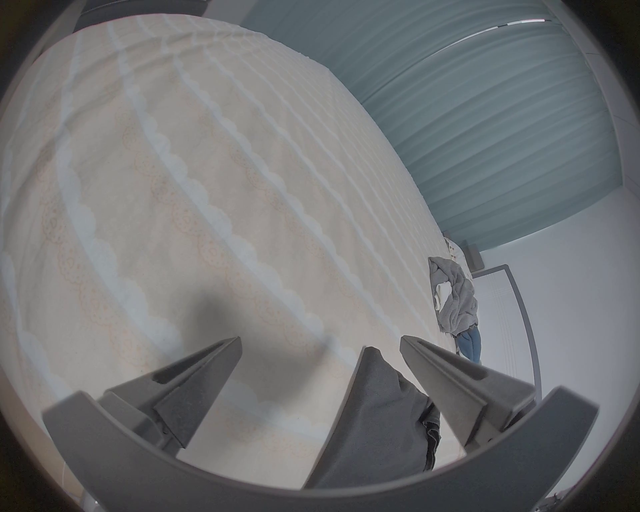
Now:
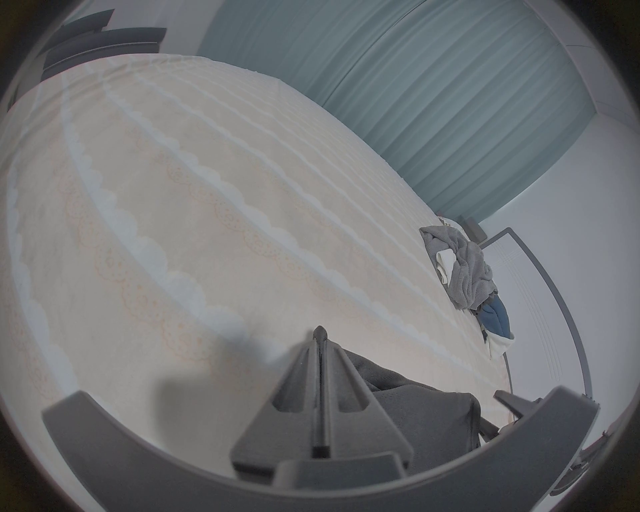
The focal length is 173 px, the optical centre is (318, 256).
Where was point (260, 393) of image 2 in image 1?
[346, 378]
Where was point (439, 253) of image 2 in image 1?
[439, 285]
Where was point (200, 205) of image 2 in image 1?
[314, 258]
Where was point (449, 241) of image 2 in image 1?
[449, 275]
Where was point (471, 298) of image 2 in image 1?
[454, 326]
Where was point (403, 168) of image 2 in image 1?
[426, 183]
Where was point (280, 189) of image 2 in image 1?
[353, 237]
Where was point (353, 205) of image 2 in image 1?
[390, 244]
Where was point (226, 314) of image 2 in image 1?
[334, 337]
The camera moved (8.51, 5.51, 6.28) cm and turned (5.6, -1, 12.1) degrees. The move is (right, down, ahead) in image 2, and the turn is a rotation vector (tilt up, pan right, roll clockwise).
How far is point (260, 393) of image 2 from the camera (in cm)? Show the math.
In image 1: (346, 378)
Lens distortion: too large to triangulate
Estimated depth ≈ 7.2 cm
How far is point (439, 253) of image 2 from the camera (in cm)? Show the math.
In image 1: (439, 285)
Lens distortion: too large to triangulate
Estimated depth ≈ 34.7 cm
